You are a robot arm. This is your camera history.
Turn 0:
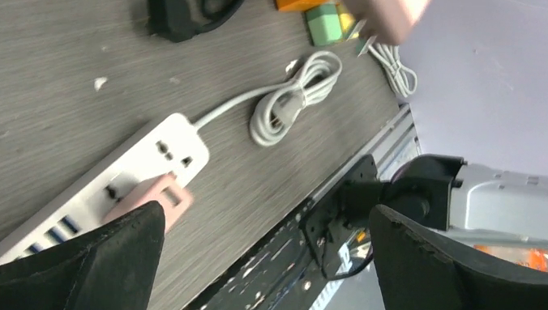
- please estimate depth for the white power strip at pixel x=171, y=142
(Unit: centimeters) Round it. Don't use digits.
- Twenty-six centimetres
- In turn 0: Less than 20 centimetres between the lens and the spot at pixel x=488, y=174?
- No
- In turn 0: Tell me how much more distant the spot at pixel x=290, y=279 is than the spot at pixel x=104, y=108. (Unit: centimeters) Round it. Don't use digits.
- Thirteen centimetres
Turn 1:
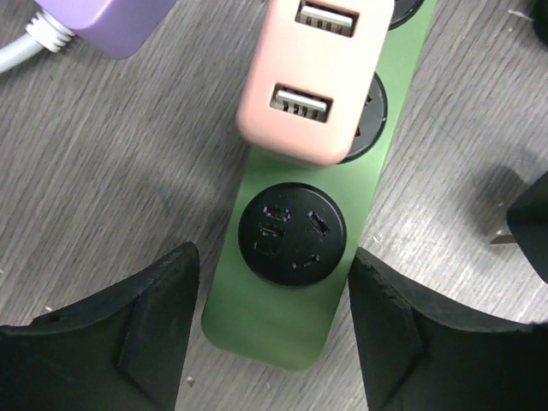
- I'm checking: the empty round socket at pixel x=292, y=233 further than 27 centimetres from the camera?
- No
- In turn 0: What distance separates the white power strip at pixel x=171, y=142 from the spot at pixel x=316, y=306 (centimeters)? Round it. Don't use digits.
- Twenty-eight centimetres
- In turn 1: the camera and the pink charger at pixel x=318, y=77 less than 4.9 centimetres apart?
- No
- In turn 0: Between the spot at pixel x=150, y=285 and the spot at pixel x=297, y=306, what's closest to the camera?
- The spot at pixel x=150, y=285
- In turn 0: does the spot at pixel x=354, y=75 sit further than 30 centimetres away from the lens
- Yes
